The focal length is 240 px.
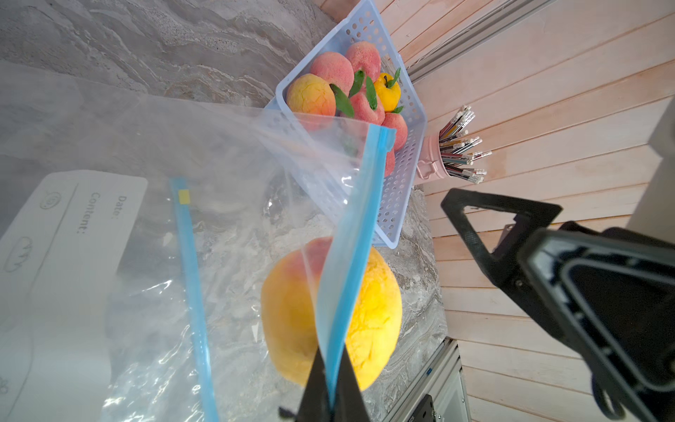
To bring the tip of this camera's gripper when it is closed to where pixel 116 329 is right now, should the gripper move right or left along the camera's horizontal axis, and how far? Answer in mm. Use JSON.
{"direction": "left", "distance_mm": 172}

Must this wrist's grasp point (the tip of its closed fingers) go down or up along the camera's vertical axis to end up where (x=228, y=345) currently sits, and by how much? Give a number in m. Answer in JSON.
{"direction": "down", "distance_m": 0.075}

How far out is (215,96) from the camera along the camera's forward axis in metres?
0.273

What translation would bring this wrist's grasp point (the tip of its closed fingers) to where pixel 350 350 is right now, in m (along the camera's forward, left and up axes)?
(0.002, -0.008, -0.002)

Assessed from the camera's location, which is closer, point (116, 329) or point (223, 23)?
point (116, 329)

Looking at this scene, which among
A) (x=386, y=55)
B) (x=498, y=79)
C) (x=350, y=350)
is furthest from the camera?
(x=498, y=79)

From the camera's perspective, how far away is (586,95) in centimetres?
45.9

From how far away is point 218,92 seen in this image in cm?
27.7

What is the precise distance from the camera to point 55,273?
17.1 cm

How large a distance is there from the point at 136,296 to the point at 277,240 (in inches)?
5.71

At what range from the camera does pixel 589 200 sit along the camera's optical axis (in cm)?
46.9

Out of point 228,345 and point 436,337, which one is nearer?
point 228,345

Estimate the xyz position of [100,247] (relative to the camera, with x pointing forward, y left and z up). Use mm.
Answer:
(189, 185, -24)

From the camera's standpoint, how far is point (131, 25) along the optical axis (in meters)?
0.225

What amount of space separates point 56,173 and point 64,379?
14.0cm

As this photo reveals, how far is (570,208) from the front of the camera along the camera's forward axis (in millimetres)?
488

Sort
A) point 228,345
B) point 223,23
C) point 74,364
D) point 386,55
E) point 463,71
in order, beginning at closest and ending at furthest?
point 74,364 → point 228,345 → point 223,23 → point 386,55 → point 463,71

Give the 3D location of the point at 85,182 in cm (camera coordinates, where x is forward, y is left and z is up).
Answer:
(18.8, 19.6, 2.5)

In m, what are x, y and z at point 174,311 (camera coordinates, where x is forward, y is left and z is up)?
(0.217, 0.144, -0.082)

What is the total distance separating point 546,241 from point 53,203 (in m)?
0.301

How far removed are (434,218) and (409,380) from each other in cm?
36.8

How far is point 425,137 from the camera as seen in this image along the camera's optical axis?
481mm

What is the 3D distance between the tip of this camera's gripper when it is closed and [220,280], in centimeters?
19.3

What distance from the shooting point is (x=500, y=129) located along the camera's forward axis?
0.549 meters

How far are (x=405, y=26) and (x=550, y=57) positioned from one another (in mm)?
299

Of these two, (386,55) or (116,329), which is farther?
(386,55)

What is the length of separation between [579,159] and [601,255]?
0.569m
